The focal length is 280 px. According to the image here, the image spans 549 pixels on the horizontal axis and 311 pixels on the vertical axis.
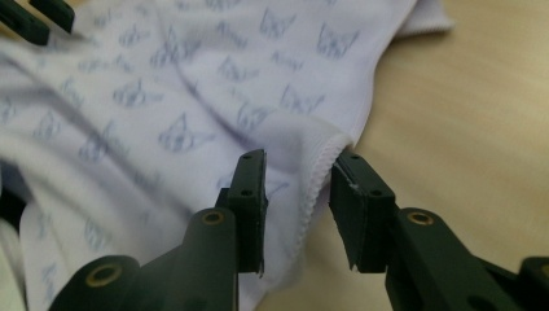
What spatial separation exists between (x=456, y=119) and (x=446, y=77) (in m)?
0.036

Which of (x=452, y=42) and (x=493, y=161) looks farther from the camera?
(x=452, y=42)

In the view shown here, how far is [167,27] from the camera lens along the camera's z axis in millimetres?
249

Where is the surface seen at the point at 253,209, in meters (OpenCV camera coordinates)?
(-0.006, 0.014, 0.075)

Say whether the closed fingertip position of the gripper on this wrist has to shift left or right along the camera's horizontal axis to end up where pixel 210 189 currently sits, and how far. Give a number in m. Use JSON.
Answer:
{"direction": "left", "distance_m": 0.044}

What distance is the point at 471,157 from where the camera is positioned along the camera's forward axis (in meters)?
0.157

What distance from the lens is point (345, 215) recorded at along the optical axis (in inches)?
3.39

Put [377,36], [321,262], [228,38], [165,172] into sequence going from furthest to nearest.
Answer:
[228,38]
[377,36]
[165,172]
[321,262]

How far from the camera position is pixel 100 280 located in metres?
0.055

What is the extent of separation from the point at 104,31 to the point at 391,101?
26.9 cm

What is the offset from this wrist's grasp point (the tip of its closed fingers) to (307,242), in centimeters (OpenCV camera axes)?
(0.8, 3.8, 3.0)

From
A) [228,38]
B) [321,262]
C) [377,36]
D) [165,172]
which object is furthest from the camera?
[228,38]

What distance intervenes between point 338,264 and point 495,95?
147 mm

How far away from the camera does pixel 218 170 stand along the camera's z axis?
0.167 metres

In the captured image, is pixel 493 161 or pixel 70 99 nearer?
pixel 493 161

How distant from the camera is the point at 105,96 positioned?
0.675ft

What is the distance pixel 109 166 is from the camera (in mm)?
181

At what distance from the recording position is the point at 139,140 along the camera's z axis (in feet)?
0.591

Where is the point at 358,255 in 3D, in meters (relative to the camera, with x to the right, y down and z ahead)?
(0.023, 0.028, 0.077)

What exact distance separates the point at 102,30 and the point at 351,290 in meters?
0.308

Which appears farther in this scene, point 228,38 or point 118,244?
point 228,38

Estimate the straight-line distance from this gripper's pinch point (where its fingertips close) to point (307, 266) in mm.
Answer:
56

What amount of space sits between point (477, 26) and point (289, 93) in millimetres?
152

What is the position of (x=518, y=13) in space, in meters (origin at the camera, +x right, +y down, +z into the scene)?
(0.183, -0.106, 0.210)

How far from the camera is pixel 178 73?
22.5 cm

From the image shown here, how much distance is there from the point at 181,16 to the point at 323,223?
22.0 cm

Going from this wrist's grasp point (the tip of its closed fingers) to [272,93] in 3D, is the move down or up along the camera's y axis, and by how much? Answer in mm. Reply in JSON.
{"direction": "up", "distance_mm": 49}
